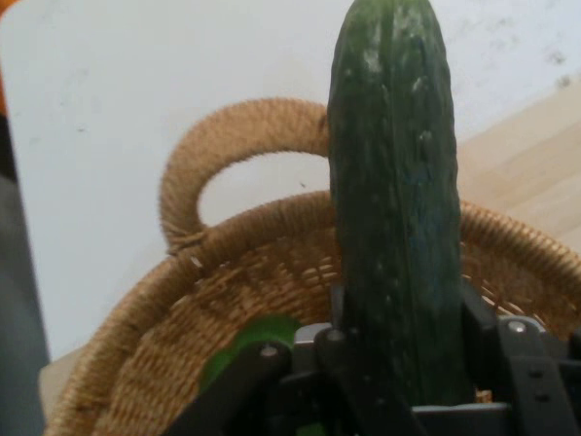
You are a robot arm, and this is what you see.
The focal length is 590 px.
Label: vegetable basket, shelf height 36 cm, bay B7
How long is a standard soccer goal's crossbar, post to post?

A standard full-size soccer goal is 7.32 metres wide between the posts.

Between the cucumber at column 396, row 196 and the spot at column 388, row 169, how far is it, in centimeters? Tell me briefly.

My estimate is 0.7 cm.

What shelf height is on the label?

36 cm

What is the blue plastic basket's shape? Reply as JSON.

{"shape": "round", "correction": "The basket is tan and woven, not blue plastic."}

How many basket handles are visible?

One basket handle is visible.

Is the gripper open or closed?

The gripper is closed around a cucumber.

